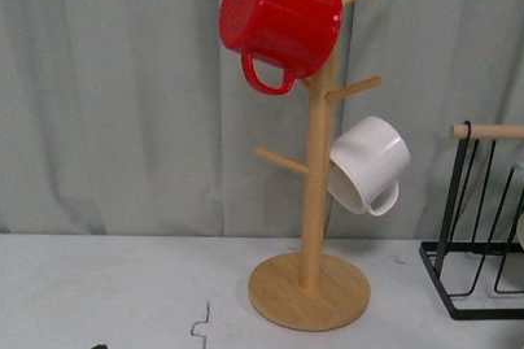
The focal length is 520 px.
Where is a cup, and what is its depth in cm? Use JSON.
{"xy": [280, 20], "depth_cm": 36.1}
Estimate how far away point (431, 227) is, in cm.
62.9
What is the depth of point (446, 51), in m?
0.496
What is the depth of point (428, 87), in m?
0.516
